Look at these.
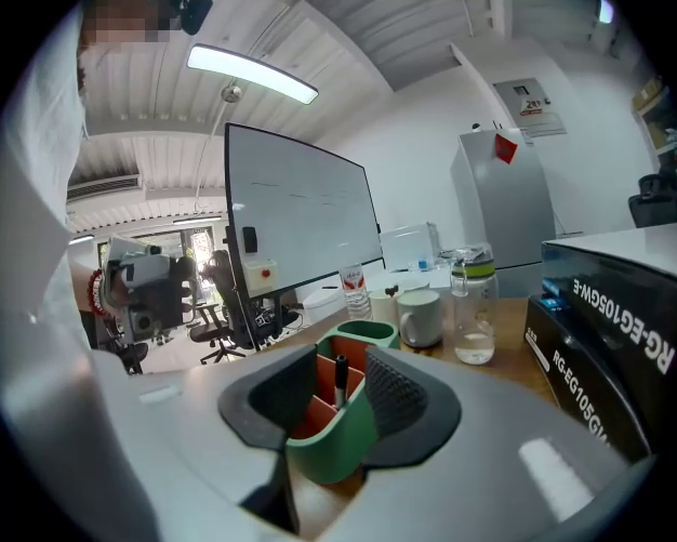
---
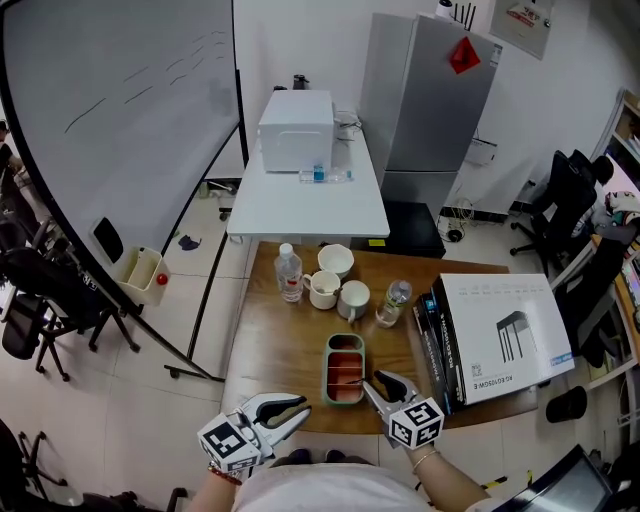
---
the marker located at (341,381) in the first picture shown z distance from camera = 11 centimeters
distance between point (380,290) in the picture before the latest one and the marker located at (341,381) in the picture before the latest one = 31 centimeters
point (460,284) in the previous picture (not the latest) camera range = 19 centimeters
